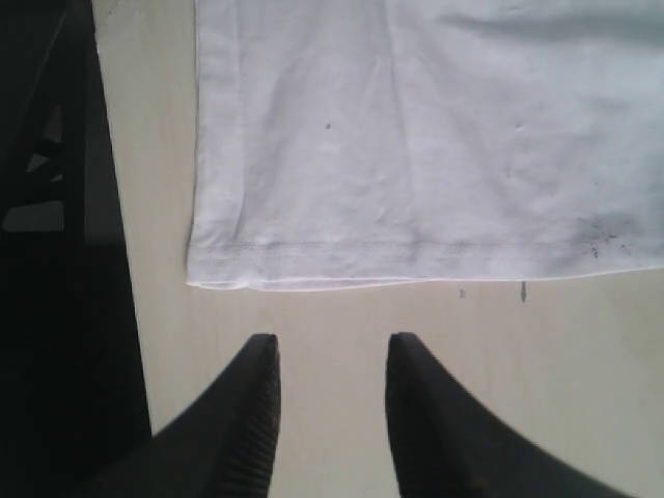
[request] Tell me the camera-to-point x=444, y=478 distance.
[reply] It's roughly 7.1 centimeters from the lens.
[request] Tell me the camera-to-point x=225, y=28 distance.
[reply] It's roughly 32.1 centimeters from the lens.
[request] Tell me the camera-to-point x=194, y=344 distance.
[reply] It's roughly 29.2 centimeters from the lens.
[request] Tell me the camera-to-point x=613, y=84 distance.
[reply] It's roughly 29.1 centimeters from the lens.
